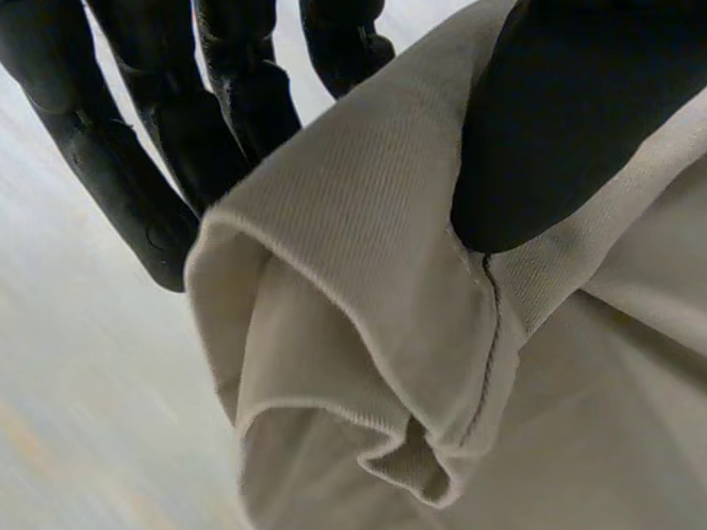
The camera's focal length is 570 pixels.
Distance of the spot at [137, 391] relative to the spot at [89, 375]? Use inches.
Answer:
Estimated: 2.0 inches.
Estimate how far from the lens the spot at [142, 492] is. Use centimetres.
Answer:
About 51.7 centimetres.
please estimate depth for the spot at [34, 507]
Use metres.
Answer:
Roughly 0.501 metres.
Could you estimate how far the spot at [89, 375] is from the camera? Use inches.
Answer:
I'd say 21.5 inches.
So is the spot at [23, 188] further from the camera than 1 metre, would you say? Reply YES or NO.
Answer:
NO
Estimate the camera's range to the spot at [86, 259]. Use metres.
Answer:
Somewhere near 0.587 metres.
